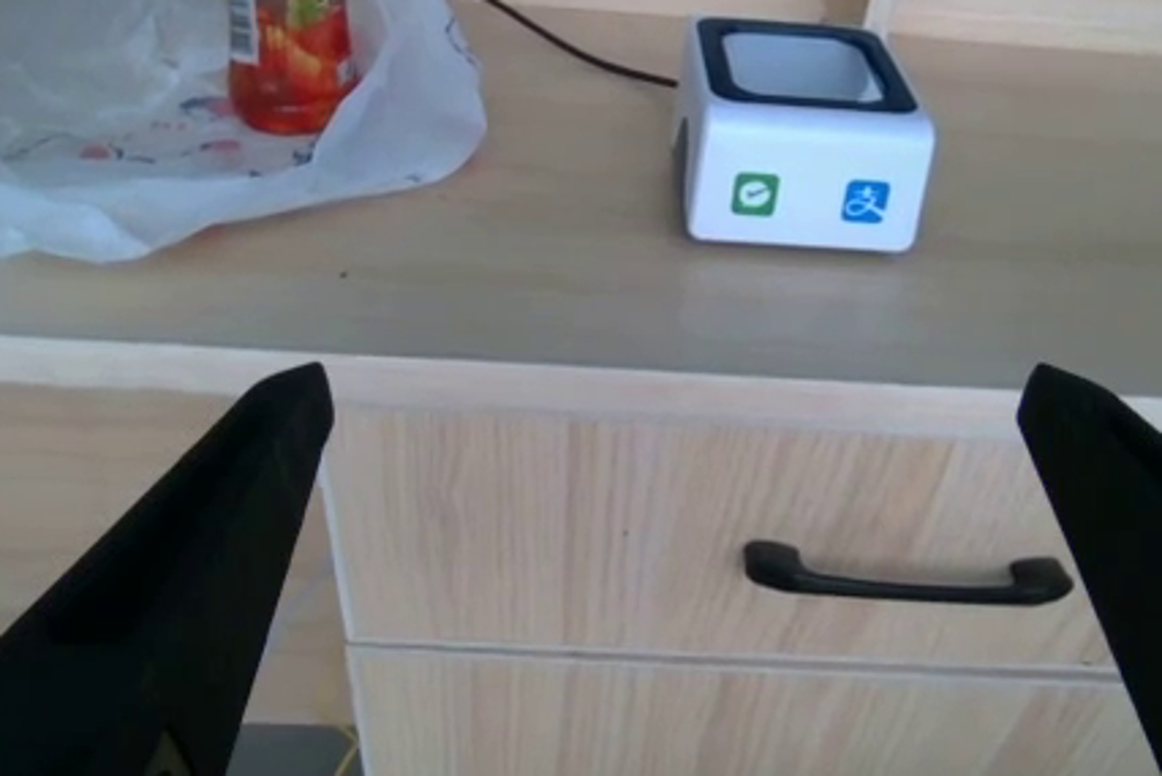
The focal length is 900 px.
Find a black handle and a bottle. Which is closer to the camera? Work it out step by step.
Black handle: pixel (776, 570), depth ≈ 34.9 cm
Bottle: pixel (295, 72), depth ≈ 43.0 cm
Comparison: 34.9 < 43.0
Closer to the camera: black handle
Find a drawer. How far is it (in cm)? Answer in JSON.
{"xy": [548, 532], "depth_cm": 35.4}
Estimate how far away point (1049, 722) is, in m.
0.43
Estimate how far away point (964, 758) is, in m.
0.45
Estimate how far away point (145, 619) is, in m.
0.08
